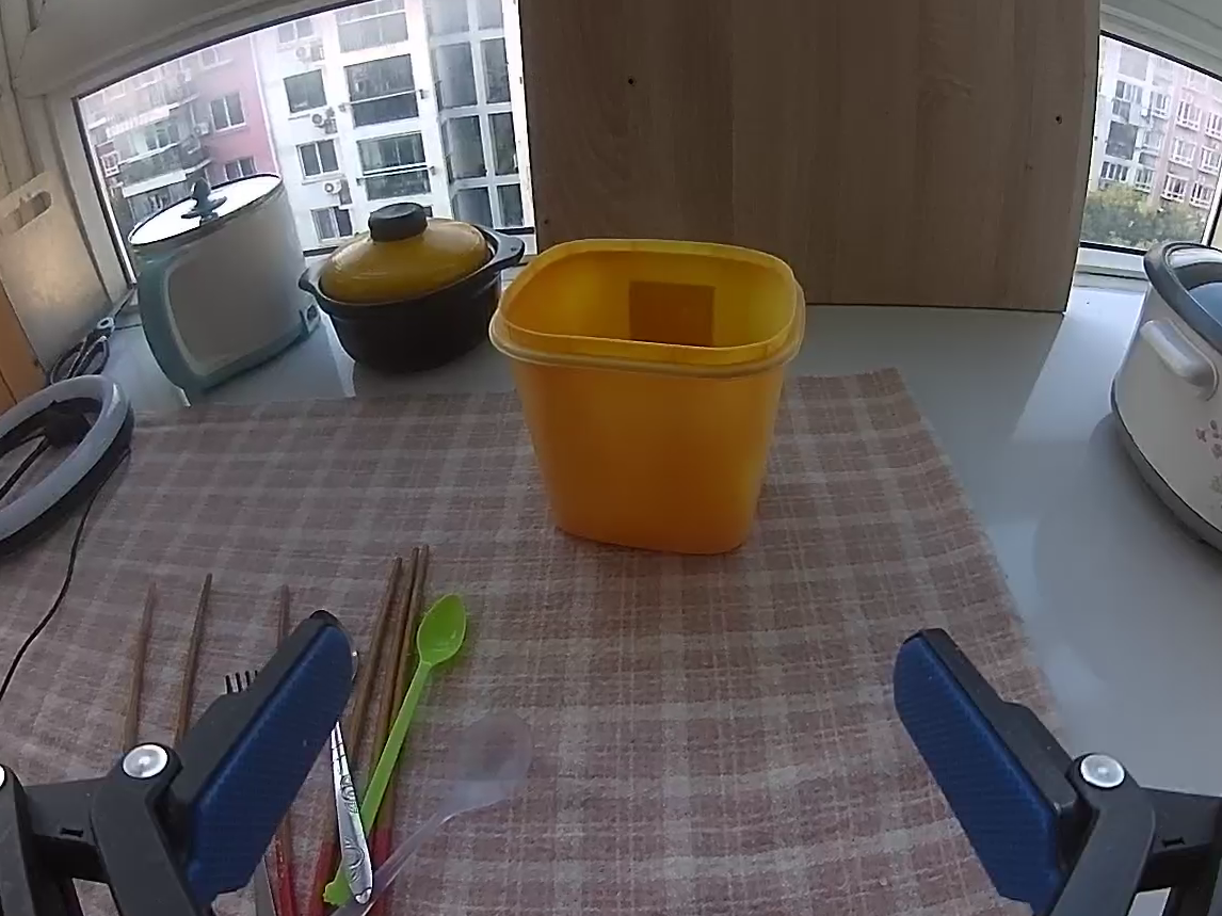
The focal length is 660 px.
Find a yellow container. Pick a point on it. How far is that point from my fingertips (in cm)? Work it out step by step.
Where the fingertips would meet: pixel (623, 615), depth ≈ 12.9 cm
Yellow container: pixel (649, 429), depth ≈ 29.9 cm
Forward = object depth − fingertip depth = 29.9 − 12.9 = 17.0 cm
Right of the fingertips ≈ 1.3 cm
Down from the fingertips ≈ -3.9 cm
Total distance = √(forward² + right² + down²) = √(17.0² + 1.3² + (-3.9)²) = 17.5 cm
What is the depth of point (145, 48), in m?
0.473
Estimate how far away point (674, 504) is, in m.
0.335
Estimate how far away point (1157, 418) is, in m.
0.339
